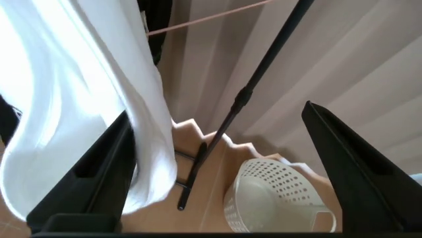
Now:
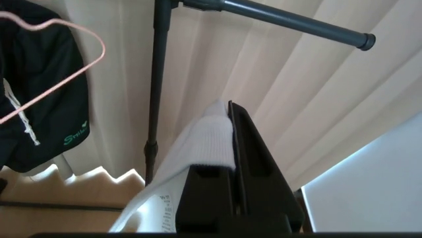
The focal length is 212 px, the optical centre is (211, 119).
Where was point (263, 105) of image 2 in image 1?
[354, 89]
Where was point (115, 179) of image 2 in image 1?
[173, 126]
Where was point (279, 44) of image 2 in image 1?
[412, 19]
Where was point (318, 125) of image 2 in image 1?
[409, 128]
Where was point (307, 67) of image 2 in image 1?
out of view
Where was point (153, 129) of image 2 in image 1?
[257, 78]
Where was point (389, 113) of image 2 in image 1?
out of view
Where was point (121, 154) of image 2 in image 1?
[187, 104]
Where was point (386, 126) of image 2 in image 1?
out of view
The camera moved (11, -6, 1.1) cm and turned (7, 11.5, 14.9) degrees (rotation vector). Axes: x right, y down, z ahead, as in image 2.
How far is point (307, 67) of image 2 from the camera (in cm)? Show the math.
Same point in image 1: out of view, so can't triangulate
Depth ≈ 67.2 cm
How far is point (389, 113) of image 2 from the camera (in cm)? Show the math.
Same point in image 1: out of view, so can't triangulate
Depth ≈ 81.5 cm
